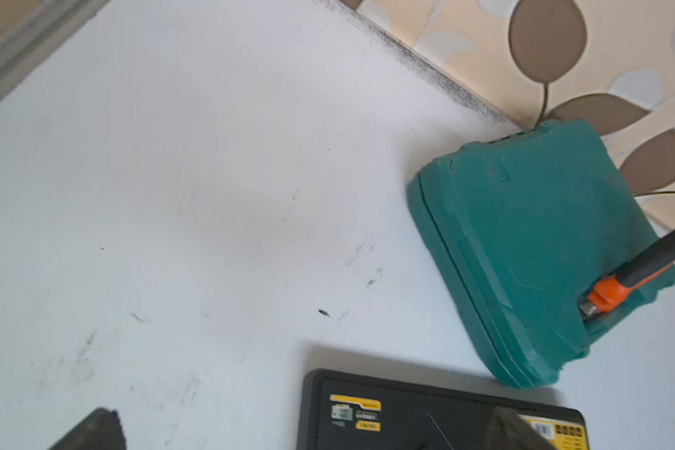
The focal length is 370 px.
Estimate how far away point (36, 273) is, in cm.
24.1
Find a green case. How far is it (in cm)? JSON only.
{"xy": [525, 213], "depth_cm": 32.7}
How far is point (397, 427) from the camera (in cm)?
25.7
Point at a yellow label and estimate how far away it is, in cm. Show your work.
Position in the image: (363, 403)
Edges: (330, 398), (381, 406)
Size in pixels = sqrt((381 - 330)^2 + (406 - 398)^2) = 52 px
Actual size: about 3.7 cm
Depth = focal length * actual size / size in pixels = 370 * 3.7 / 52 = 26.3 cm
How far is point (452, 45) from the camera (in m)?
0.443
